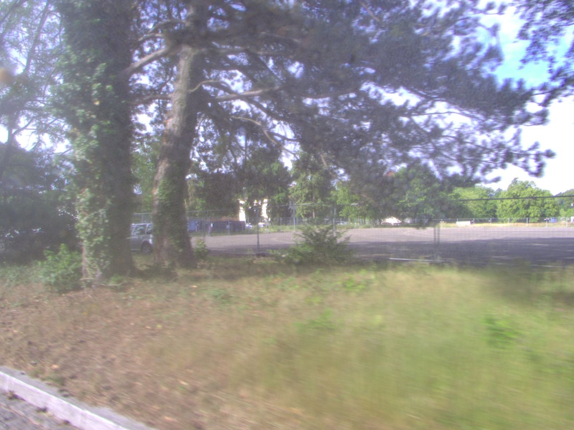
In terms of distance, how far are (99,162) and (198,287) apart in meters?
2.69

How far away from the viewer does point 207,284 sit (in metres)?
6.41

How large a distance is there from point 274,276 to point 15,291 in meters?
4.57

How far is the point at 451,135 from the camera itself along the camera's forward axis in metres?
8.30

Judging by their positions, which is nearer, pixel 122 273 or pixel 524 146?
pixel 122 273

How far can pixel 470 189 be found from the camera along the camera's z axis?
9574 millimetres

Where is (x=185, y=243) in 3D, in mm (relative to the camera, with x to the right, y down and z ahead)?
(-2385, 652, 8722)

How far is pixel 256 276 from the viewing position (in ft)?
24.7

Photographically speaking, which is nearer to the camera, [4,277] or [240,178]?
[4,277]

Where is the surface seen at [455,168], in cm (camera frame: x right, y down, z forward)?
(388, -103, 861)

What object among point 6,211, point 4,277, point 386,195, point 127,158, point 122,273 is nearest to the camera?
point 122,273

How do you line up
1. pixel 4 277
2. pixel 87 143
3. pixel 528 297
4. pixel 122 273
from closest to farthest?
1. pixel 528 297
2. pixel 87 143
3. pixel 122 273
4. pixel 4 277

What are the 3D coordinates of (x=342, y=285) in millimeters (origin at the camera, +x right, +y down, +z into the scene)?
(922, 1123, 6105)

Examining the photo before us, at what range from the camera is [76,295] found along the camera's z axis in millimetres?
5950

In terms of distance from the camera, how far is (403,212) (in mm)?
10567

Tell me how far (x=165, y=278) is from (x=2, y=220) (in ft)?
30.1

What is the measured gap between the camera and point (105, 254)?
6.36 meters

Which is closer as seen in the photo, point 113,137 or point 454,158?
point 113,137

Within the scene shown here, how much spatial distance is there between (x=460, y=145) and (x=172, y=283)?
6.99m

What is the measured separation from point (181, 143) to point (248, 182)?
30.9 feet

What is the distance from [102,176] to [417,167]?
679 centimetres

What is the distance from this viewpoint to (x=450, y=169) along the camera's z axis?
927 centimetres

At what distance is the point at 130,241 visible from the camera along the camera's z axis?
682 cm
